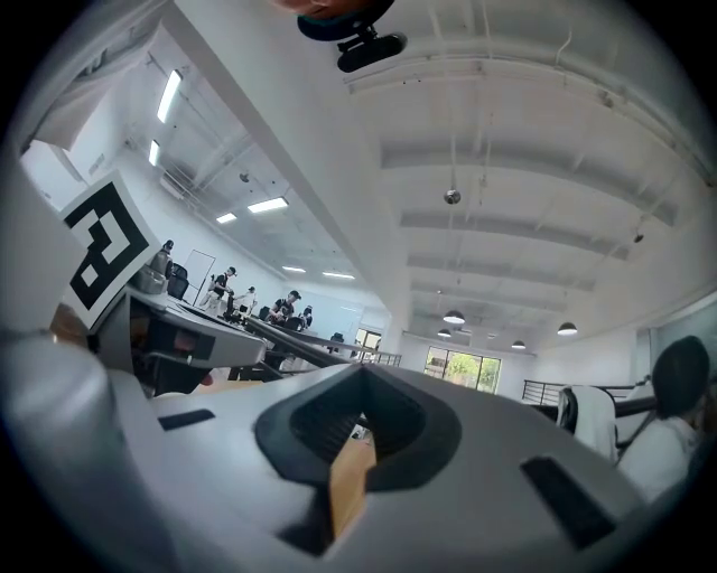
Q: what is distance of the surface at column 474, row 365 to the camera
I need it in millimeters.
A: Depth: 4622 mm.
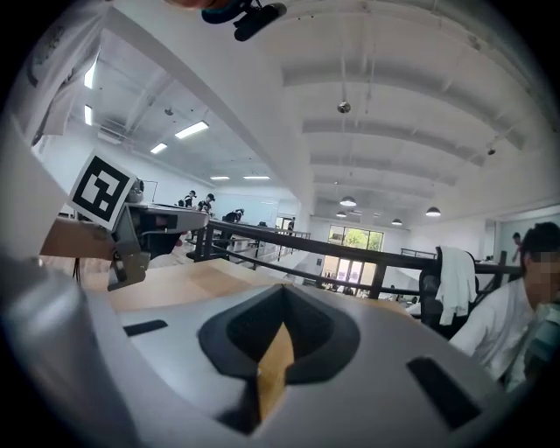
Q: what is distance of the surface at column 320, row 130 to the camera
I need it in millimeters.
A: Depth: 2826 mm.
